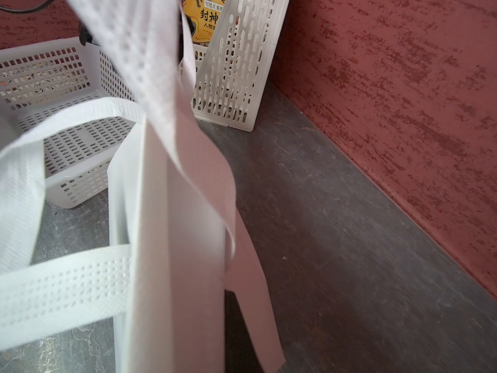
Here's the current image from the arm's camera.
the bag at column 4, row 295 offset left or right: left by 7 cm
